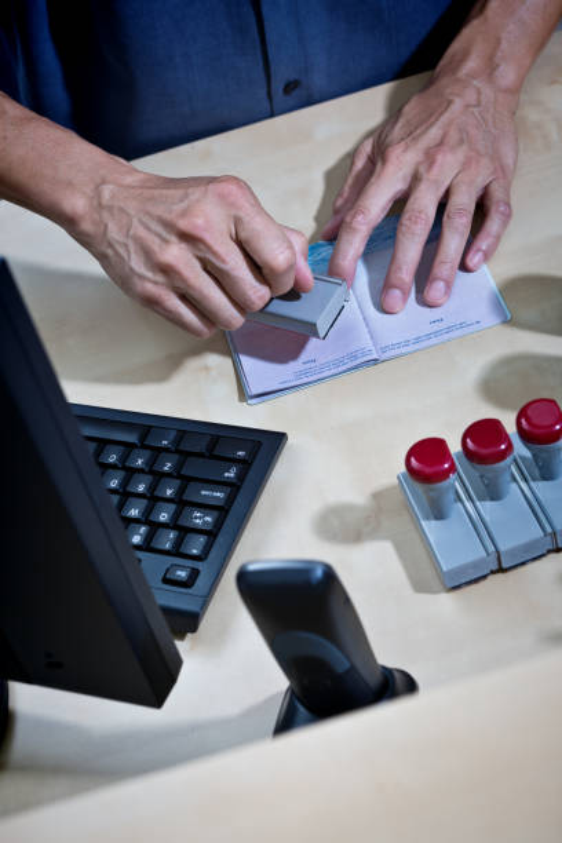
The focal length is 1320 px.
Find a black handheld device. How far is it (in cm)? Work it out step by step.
Pixel: (316, 641)
Endpoints: (263, 561), (360, 707)
Span in pixels = sqrt((360 - 263)^2 + (707 - 561)^2) = 175 px
True span: about 8.3 cm
Depth = focal length * true span / span in pixels = 1320 * 8.3 / 175 = 62.6 cm
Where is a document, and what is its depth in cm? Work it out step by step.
Pixel: (362, 324)
Endpoints: (238, 368), (492, 280)
Span in pixels = sqrt((492 - 238)^2 + (368 - 280)^2) = 269 px
True span: about 17.2 cm
Depth = focal length * true span / span in pixels = 1320 * 17.2 / 269 = 84.4 cm
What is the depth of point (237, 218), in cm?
83.0
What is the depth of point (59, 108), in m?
1.114
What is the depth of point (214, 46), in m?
1.046
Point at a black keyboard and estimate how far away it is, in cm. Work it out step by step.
Pixel: (179, 496)
Endpoints: (157, 416), (196, 628)
Span in pixels = sqrt((196 - 157)^2 + (628 - 416)^2) = 216 px
True span: about 12.6 cm
Depth = focal length * true span / span in pixels = 1320 * 12.6 / 216 = 77.0 cm
